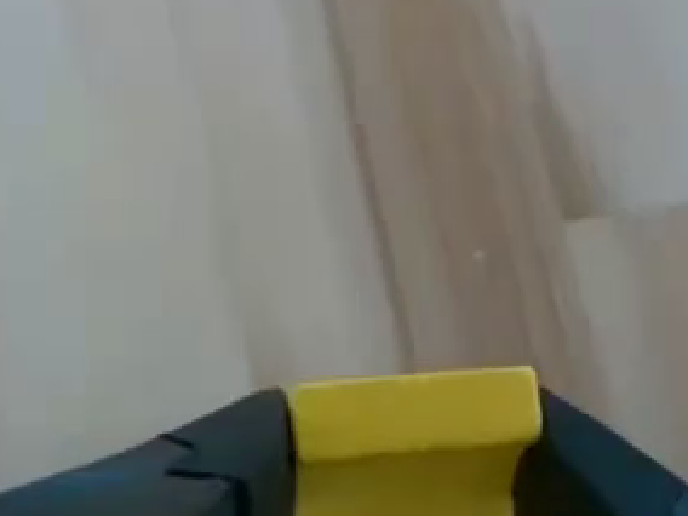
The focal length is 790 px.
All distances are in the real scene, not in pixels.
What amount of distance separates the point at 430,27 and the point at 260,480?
116 millimetres

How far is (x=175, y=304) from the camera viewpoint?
14.5 cm

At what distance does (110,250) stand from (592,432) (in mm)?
96

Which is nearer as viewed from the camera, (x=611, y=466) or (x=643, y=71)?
(x=611, y=466)

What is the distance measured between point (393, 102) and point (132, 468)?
0.344 ft

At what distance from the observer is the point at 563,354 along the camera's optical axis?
145 millimetres

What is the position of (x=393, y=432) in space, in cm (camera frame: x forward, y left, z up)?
(9.3, -0.6, -2.1)

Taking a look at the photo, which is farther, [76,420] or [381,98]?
[381,98]

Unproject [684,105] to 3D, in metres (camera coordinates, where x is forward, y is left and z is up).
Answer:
(0.162, -0.069, 0.031)

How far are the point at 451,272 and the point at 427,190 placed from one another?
0.017 metres

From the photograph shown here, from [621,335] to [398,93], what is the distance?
6.4 cm

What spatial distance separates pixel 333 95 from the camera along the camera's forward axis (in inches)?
6.31

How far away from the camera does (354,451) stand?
9.3 cm

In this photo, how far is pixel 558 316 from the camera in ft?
0.482

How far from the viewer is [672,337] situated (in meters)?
0.146

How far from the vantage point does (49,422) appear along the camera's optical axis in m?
0.138

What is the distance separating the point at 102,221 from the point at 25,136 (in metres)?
0.025

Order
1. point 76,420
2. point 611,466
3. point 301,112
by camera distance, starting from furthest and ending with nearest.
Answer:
point 301,112 > point 76,420 > point 611,466

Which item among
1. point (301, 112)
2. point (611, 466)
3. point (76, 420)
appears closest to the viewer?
point (611, 466)

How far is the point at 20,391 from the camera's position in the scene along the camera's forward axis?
13.9cm

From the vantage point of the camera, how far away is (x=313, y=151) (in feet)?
0.512

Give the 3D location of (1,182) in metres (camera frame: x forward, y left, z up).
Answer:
(0.152, 0.067, 0.015)

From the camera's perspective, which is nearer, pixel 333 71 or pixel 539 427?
pixel 539 427
